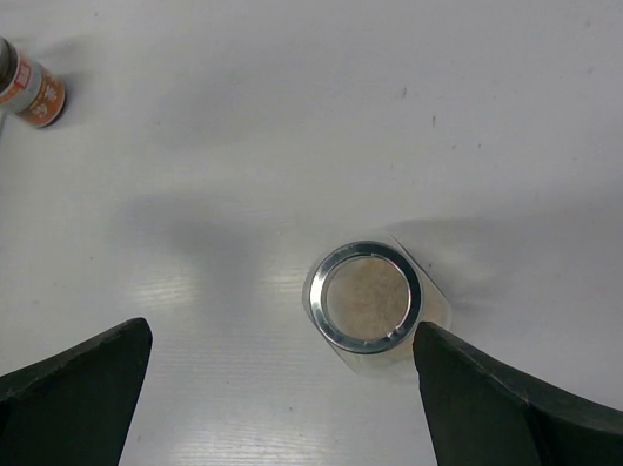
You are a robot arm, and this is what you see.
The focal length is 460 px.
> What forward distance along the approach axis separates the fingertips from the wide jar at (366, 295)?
about 8.6 centimeters
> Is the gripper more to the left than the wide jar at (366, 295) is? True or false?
true
